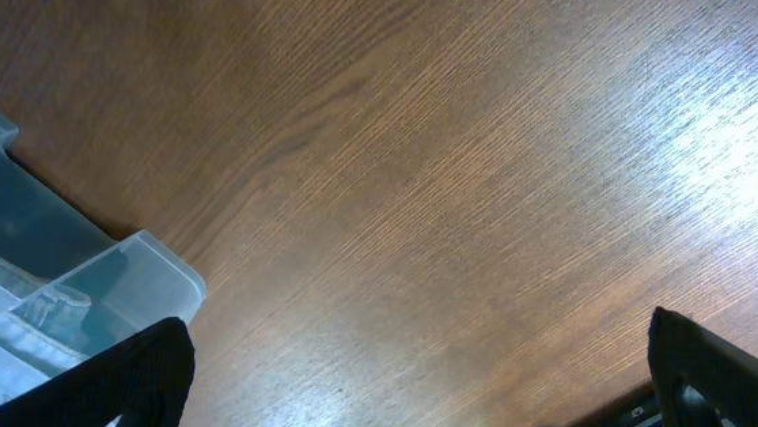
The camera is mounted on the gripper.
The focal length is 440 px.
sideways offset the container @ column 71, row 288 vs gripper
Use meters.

0.207 left

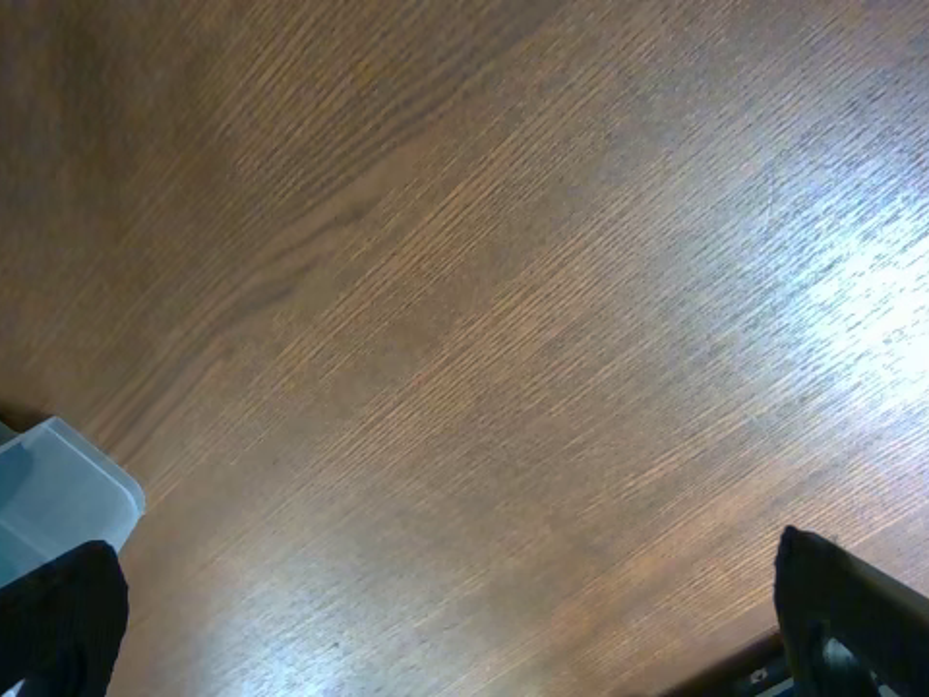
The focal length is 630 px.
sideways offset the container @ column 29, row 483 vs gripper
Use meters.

0.201 left

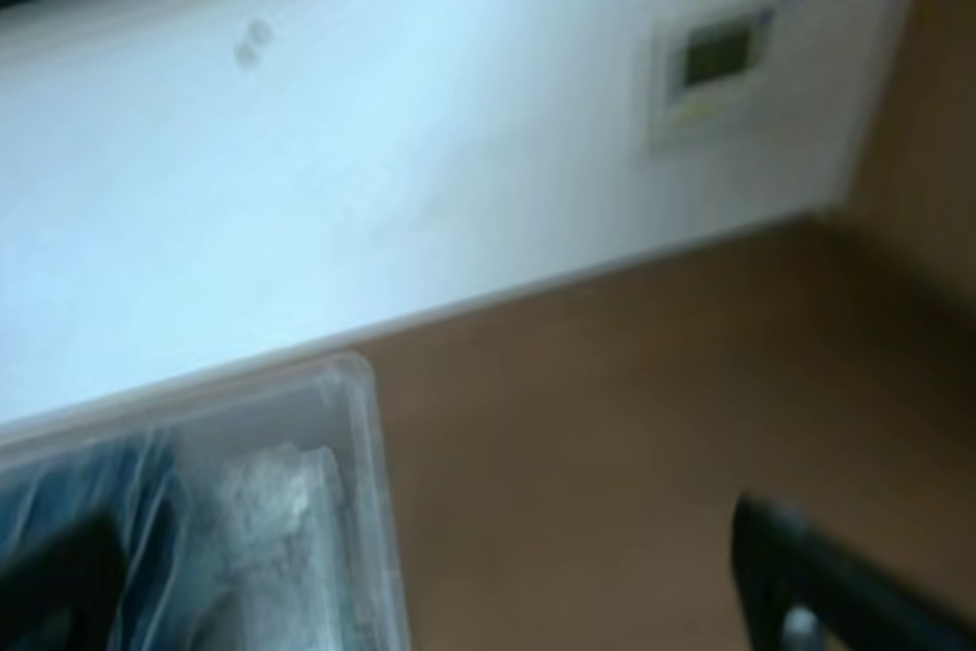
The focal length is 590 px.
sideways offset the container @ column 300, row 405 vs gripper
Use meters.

0.084 left

